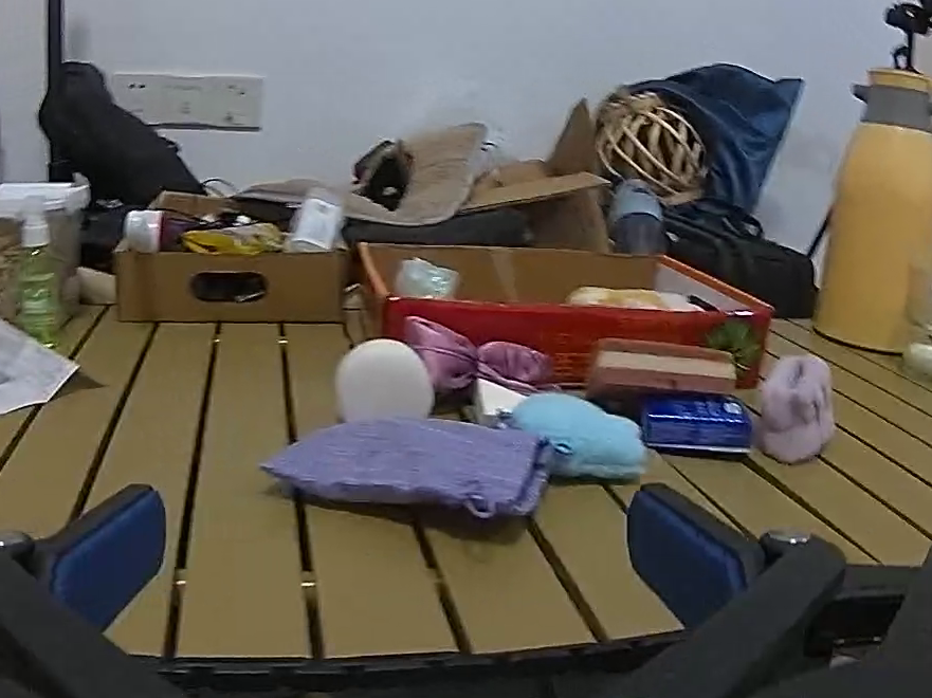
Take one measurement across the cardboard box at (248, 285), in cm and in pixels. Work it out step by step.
Actual size ~ 21.0 cm
Edges: (116, 284), (342, 287)
Size in the image = sqrt((342 - 116)**2 + (287 - 284)**2) = 226 px
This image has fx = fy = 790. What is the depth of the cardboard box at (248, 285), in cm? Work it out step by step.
Distance = focal length * actual size / size in the image = 790 * 21.0 / 226 = 73.4 cm
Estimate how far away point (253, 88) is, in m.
1.25
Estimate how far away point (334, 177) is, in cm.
130.6
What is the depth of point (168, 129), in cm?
124.2
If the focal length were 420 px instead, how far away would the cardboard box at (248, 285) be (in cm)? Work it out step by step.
Distance = focal length * actual size / size in the image = 420 * 21.0 / 226 = 39.0 cm
